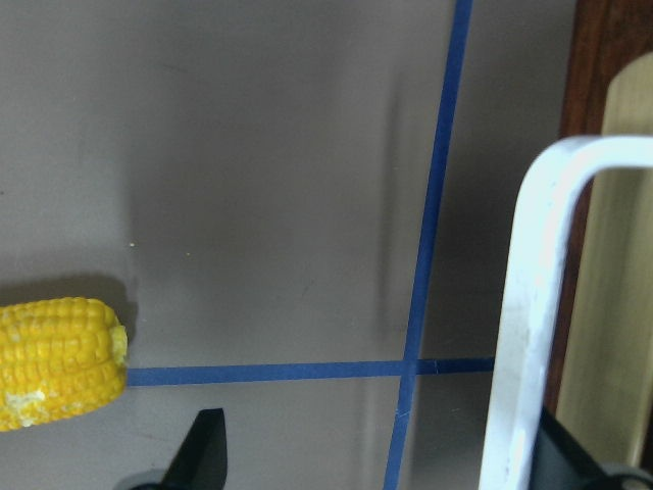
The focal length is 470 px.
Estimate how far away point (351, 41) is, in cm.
24.3
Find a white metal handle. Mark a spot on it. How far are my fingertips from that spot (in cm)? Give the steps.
Where the fingertips would meet: at (365, 416), depth: about 16.0 cm
White metal handle: at (531, 307), depth: about 12.0 cm
Ahead = object depth - fingertip depth = 12.0 - 16.0 = -4.0 cm
Right of the fingertips: about 3.9 cm
Down from the fingertips: about -4.2 cm
Total distance = sqrt(ahead^2 + right^2 + down^2) = sqrt((-4.0)^2 + 3.9^2 + (-4.2)^2) = 7.0 cm
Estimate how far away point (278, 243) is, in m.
0.256
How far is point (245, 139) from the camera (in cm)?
23.9
